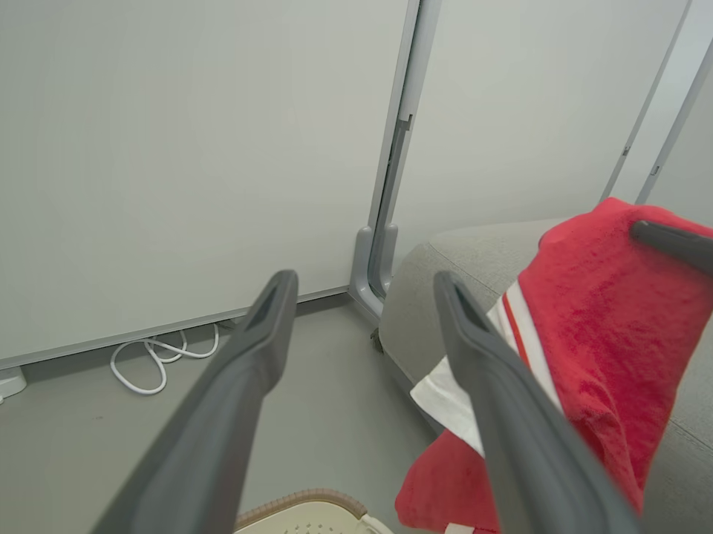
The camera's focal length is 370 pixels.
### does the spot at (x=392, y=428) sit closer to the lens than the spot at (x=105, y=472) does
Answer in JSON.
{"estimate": false}

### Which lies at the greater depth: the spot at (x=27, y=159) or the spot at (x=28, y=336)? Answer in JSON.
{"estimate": "spot at (x=28, y=336)"}

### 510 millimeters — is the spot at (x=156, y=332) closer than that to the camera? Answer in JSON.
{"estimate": false}

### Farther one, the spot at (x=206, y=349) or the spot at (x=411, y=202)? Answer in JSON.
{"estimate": "spot at (x=411, y=202)"}

